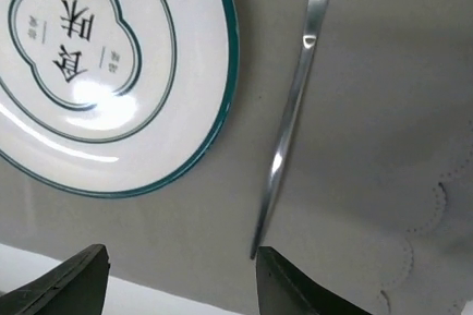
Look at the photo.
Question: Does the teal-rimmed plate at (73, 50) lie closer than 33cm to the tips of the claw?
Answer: yes

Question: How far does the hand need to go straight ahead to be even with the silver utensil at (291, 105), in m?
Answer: 0.098m

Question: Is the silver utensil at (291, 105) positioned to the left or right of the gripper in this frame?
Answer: right

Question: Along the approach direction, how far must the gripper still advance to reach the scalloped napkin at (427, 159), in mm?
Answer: 71mm

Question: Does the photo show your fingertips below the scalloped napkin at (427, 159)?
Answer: yes

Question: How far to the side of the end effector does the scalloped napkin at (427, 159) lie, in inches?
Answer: 4.7in right

